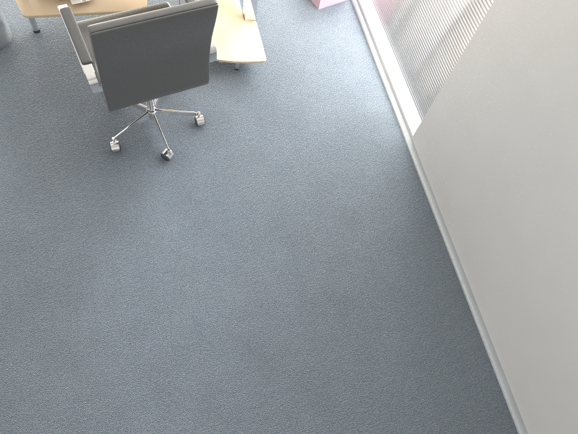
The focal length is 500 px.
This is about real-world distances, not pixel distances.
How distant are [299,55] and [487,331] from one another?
202 centimetres

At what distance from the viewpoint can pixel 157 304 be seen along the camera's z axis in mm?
2409

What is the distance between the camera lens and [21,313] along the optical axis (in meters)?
2.31

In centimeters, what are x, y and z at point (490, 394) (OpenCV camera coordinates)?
(98, 86, 243)

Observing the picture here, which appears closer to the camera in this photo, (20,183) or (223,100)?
(20,183)

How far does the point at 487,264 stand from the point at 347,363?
84 cm

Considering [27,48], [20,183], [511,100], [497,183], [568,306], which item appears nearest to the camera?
[568,306]

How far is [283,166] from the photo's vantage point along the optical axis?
286 cm

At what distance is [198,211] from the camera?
2.66 m

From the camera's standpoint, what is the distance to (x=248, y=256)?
2.58m

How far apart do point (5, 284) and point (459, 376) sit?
87.4 inches

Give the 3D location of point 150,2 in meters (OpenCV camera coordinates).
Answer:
(-0.91, -1.41, 3.29)

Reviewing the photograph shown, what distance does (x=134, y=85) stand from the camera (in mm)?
2194

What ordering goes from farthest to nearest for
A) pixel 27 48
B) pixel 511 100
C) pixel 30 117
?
pixel 27 48
pixel 30 117
pixel 511 100

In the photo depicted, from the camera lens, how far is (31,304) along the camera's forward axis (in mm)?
2330

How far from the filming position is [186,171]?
2758 mm

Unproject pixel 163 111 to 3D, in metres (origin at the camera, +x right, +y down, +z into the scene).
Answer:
(-0.70, -0.59, 2.78)

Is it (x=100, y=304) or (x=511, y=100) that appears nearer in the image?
(x=511, y=100)

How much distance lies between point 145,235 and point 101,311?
43cm

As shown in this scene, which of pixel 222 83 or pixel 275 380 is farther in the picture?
pixel 222 83

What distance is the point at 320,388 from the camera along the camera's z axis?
234 centimetres

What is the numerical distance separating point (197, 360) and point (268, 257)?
0.62 m

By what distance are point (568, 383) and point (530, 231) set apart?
636mm
